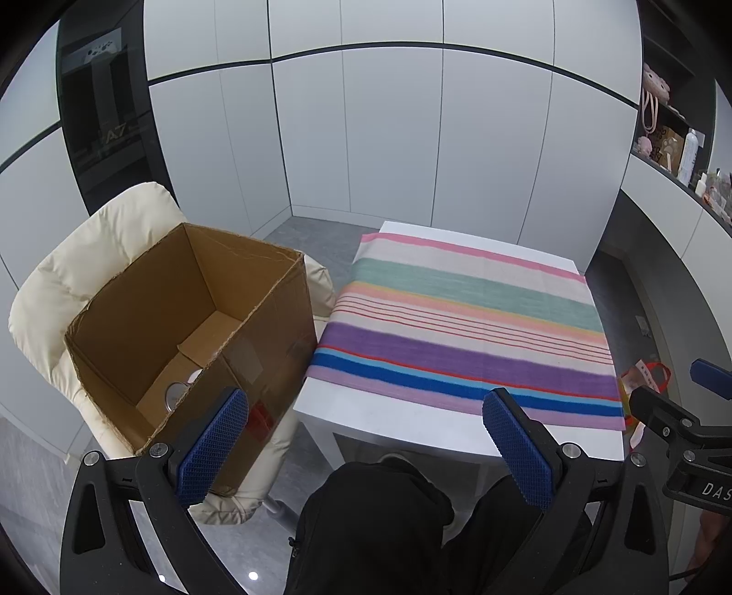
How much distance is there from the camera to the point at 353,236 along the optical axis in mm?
1506

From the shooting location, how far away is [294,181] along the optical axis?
1531 mm

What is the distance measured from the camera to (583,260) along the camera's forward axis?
1.123m

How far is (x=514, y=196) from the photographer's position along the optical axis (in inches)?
43.37

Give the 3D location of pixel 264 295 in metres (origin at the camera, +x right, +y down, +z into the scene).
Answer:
(-0.163, -0.023, 0.437)

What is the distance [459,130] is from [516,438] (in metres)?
1.297

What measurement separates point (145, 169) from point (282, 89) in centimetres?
85.8

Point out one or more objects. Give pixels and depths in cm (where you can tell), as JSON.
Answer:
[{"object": "striped cloth", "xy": [462, 329], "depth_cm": 46.0}, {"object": "cream padded chair", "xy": [69, 274]}, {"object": "open cardboard box", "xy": [151, 320], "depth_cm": 39.2}]

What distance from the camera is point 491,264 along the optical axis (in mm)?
586

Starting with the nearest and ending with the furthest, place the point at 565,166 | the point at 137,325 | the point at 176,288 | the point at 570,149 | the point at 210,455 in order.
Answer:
the point at 210,455
the point at 137,325
the point at 176,288
the point at 570,149
the point at 565,166

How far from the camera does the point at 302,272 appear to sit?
0.341m

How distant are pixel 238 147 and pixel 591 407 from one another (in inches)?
62.20

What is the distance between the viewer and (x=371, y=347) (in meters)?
0.442

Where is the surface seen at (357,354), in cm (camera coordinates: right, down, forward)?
(-1.1, 7.0, 43.1)

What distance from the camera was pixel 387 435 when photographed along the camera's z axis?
34.1cm

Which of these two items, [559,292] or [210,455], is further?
[559,292]

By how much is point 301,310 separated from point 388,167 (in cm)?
116.2

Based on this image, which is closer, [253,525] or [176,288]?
[176,288]
